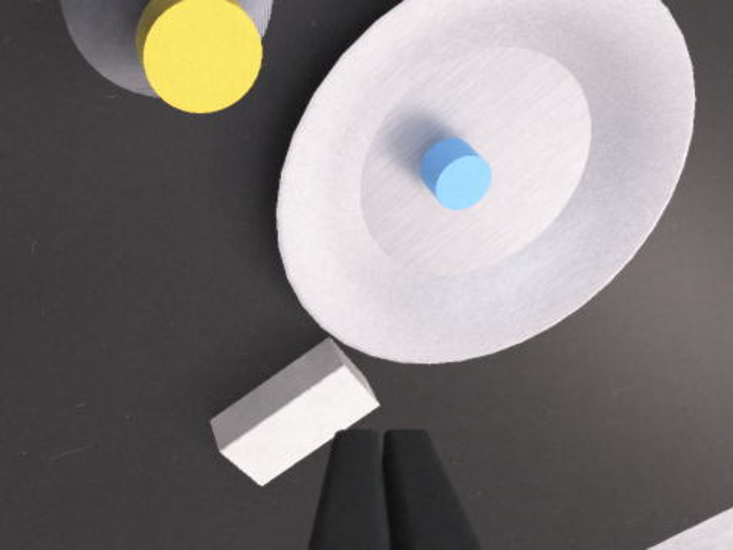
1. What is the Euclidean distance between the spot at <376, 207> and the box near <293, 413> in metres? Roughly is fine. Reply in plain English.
Approximately 0.13 meters.
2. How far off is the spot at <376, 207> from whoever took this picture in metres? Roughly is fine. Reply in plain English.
Looks like 0.45 meters.
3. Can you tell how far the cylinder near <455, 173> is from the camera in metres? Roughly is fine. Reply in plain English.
It's about 0.43 meters away.
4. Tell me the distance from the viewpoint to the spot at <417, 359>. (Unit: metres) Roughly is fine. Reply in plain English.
Close to 0.50 meters.
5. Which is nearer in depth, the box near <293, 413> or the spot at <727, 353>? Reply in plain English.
The box near <293, 413> is closer to the camera.
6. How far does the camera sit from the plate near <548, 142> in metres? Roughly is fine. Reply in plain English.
It's roughly 0.47 meters from the lens.
